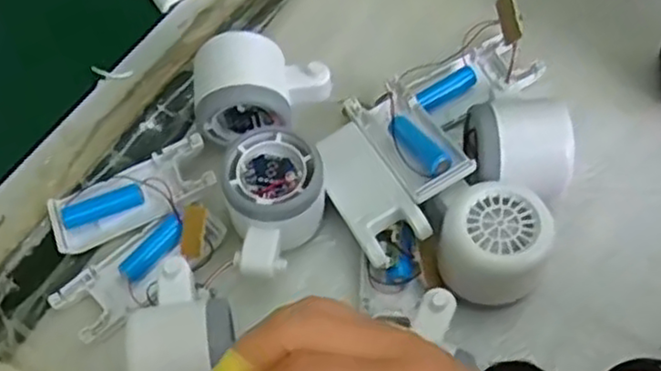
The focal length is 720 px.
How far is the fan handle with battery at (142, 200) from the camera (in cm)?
44.1
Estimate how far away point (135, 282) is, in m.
0.408
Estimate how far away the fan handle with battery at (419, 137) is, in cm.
42.9
